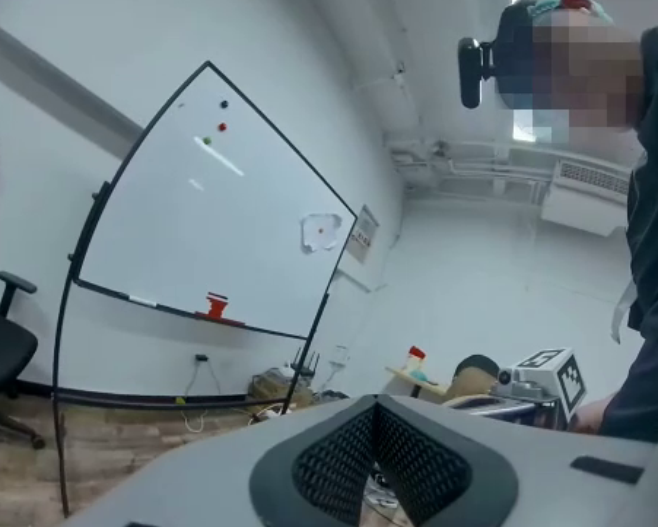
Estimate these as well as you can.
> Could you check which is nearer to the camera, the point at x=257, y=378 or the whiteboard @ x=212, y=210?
The closer one is the whiteboard @ x=212, y=210.
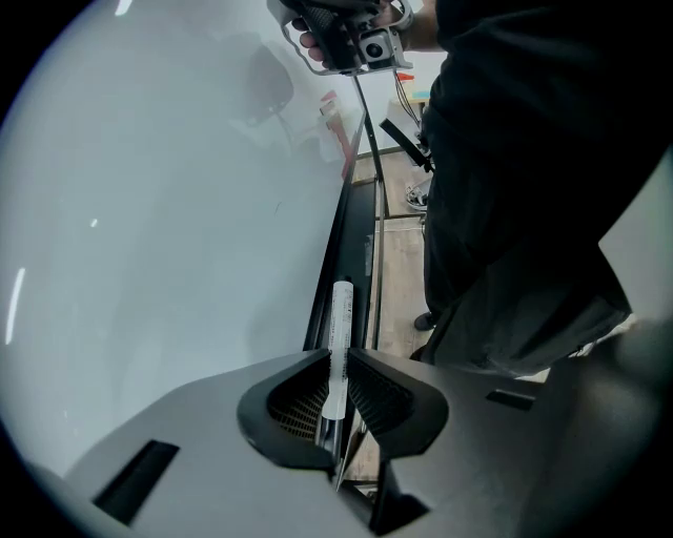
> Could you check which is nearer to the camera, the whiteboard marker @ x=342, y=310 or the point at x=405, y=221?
The closer one is the whiteboard marker @ x=342, y=310.
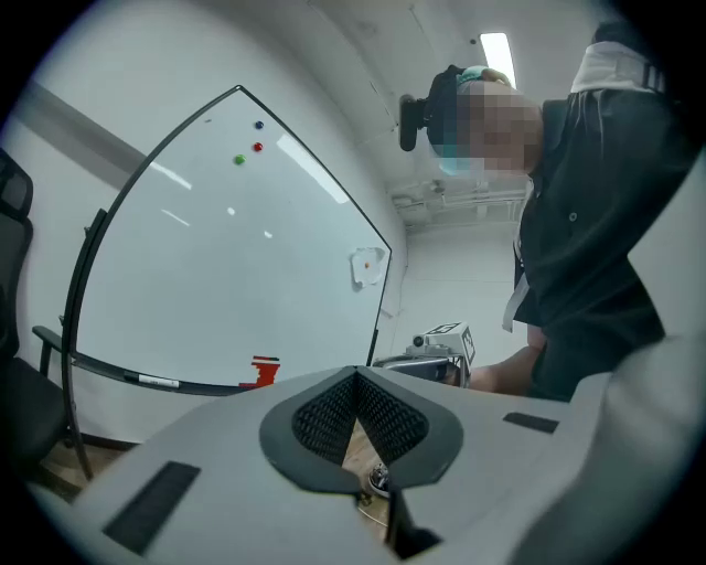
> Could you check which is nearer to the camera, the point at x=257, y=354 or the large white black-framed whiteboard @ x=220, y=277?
The closer one is the large white black-framed whiteboard @ x=220, y=277.
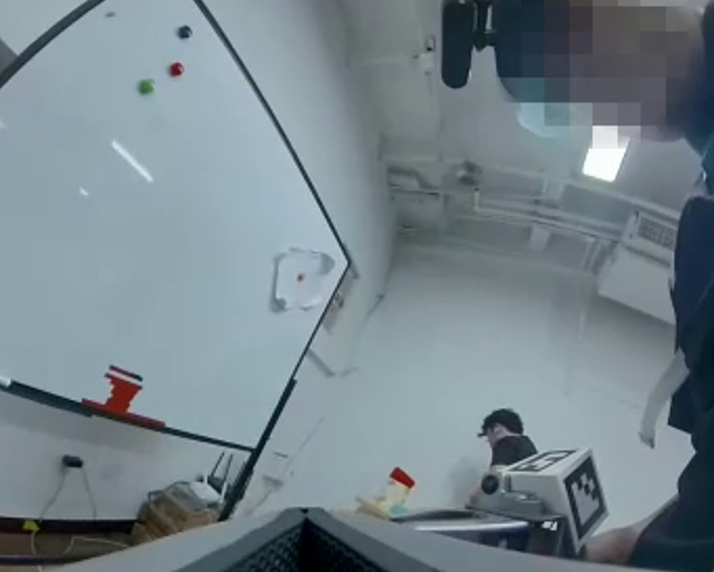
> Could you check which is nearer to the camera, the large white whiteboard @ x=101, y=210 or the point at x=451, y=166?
The closer one is the large white whiteboard @ x=101, y=210.
